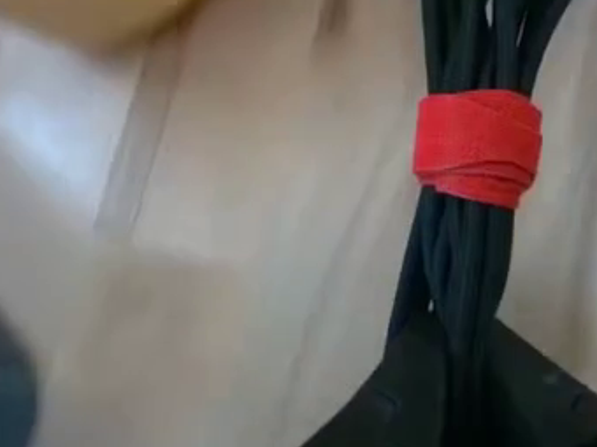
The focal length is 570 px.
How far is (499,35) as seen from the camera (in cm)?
9.0

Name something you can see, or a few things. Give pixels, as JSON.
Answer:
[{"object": "red band", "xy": [476, 146]}]

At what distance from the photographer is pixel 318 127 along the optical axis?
13.4 cm

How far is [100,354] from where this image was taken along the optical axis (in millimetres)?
145

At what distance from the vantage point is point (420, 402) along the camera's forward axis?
6.9 cm

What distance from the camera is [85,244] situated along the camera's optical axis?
152 millimetres

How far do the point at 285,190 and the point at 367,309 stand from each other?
0.111 feet

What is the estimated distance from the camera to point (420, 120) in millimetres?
93

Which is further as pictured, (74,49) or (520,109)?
(74,49)

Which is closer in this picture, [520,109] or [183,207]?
[520,109]

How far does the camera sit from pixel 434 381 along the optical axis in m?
0.075

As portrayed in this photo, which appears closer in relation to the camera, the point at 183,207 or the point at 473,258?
the point at 473,258

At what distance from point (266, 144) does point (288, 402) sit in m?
0.059

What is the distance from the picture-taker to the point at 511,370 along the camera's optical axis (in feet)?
0.250

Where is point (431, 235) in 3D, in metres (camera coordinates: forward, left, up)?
(0.095, -0.023, -0.002)

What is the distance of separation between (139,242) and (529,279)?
0.092 m

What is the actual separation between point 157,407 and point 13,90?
0.093 m

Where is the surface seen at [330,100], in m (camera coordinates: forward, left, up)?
(0.134, -0.008, 0.028)
